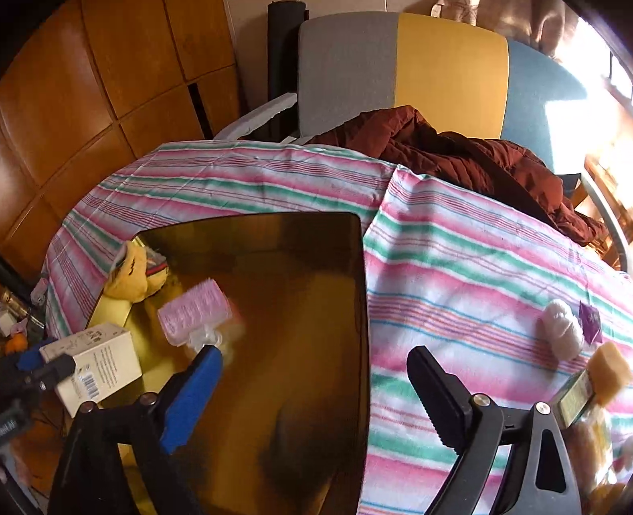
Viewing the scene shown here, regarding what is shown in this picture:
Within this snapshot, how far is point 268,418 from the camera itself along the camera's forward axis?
0.527 feet

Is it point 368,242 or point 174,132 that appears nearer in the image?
point 368,242

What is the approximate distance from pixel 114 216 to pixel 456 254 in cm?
63.4

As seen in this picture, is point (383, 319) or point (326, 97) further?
point (326, 97)

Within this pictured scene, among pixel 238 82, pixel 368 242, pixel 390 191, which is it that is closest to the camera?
pixel 368 242

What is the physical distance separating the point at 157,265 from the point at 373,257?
9.46 inches

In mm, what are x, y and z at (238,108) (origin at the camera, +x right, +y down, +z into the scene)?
(-427, -842, 1152)

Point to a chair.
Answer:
(399, 69)

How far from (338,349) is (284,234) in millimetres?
122

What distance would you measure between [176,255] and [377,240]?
24.6 cm

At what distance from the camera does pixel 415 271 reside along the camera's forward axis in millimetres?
233

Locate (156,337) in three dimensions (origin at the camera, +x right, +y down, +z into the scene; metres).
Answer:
(-0.173, 0.083, 0.215)

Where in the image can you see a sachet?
(591,321)

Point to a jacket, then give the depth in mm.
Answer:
(468,157), 382 mm

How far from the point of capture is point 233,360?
0.195 meters

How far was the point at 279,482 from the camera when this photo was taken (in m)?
0.126

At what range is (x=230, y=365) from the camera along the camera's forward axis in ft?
0.630

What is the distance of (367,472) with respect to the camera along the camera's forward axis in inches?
4.86

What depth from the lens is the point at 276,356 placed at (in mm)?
195

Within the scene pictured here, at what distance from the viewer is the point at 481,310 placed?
0.198 meters

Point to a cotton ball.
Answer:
(562, 328)
